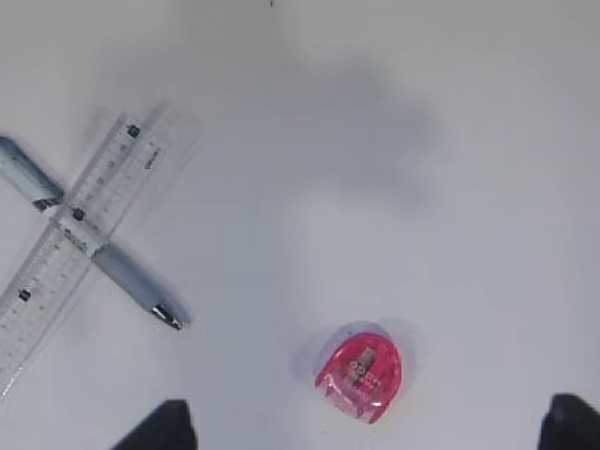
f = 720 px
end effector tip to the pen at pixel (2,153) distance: 314 millimeters.
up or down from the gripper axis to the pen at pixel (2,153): Down.
